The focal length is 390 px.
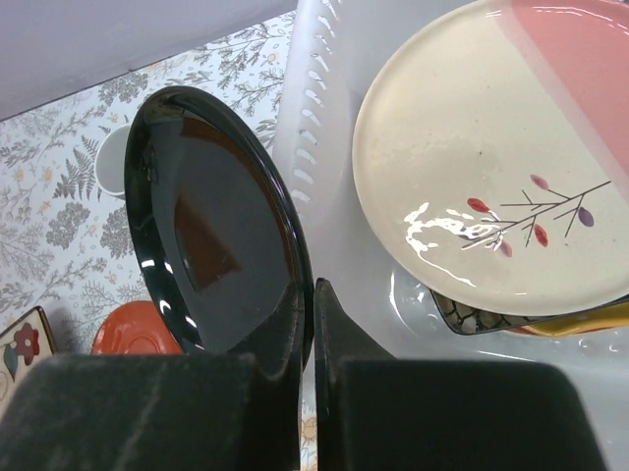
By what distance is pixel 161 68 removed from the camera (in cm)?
46.8

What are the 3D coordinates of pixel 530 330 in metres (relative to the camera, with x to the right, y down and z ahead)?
(0.137, 0.057, 0.243)

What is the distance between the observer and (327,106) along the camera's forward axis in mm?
236

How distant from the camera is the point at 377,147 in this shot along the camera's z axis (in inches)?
10.50

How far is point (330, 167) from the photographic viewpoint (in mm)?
244

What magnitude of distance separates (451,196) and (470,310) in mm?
75

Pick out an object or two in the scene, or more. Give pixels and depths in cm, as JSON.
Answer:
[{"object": "small black plate", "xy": [211, 226], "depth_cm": 19.3}, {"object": "plastic bin", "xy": [329, 147], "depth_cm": 24.3}, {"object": "dark patterned plate", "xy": [472, 312], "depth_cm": 25.0}, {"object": "cream-and-pink round plate", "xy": [491, 177], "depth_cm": 24.6}, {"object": "yellow plate", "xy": [590, 318], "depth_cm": 22.9}]

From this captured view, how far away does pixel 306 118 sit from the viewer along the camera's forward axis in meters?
0.22

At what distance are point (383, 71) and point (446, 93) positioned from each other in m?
0.05

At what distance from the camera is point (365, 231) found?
301mm

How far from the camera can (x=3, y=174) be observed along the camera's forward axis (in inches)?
21.24

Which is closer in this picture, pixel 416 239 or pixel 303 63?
pixel 303 63

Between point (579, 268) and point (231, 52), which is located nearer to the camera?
point (579, 268)

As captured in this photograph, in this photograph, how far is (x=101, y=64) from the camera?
478 millimetres

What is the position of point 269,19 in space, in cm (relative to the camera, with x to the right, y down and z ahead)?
(-5.0, -24.5, 42.5)

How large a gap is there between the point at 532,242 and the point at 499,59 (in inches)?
4.84

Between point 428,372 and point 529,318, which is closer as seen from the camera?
point 428,372

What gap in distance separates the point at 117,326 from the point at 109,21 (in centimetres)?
32.6
